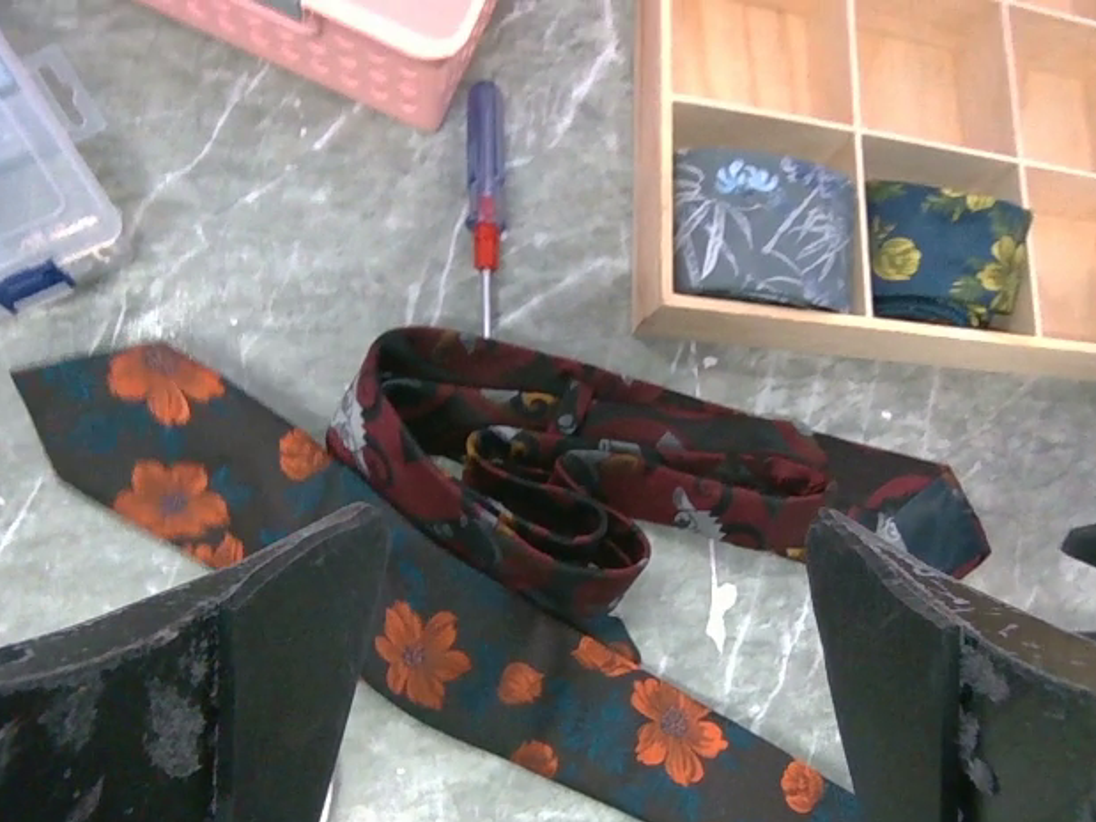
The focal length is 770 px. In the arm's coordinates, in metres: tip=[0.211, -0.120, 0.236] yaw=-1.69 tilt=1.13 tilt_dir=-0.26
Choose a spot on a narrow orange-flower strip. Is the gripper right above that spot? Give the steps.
Narrow orange-flower strip: pixel (425, 663)
Going straight down, the gripper lands at: (480, 563)
Error right in the image: about -0.020 m
Error up in the image: about -0.042 m
Image right, in the arm's axes = (cos(yaw), sin(yaw)) = (cos(-1.69), sin(-1.69)) = (-0.119, -0.993)
Image up, in the arm's axes = (-sin(yaw), cos(yaw)) = (0.993, -0.119)
Move = error right * image right + error up * image up = -0.020 * (-0.119, -0.993) + (-0.042) * (0.993, -0.119) = (-0.039, 0.025) m
New position = tip + move = (0.211, -0.120) + (-0.039, 0.025) = (0.172, -0.095) m
Distance to move = sqrt((-0.039)^2 + 0.025^2) = 0.046 m
Lined up (within 0.02 m)? 0.046 >= 0.02, so no
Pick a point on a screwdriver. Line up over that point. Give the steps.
Screwdriver: pixel (484, 107)
Going straight down, the gripper lands at: (480, 563)
Error right in the image: about -0.009 m
Error up in the image: about 0.229 m
Image right, in the arm's axes = (cos(yaw), sin(yaw)) = (cos(-1.69), sin(-1.69)) = (-0.119, -0.993)
Image up, in the arm's axes = (-sin(yaw), cos(yaw)) = (0.993, -0.119)
Move = error right * image right + error up * image up = -0.009 * (-0.119, -0.993) + 0.229 * (0.993, -0.119) = (0.228, -0.018) m
New position = tip + move = (0.211, -0.120) + (0.228, -0.018) = (0.439, -0.138) m
Distance to move = sqrt(0.228^2 + (-0.018)^2) = 0.229 m
Already lined up (within 0.02 m)? 0.229 >= 0.02, so no
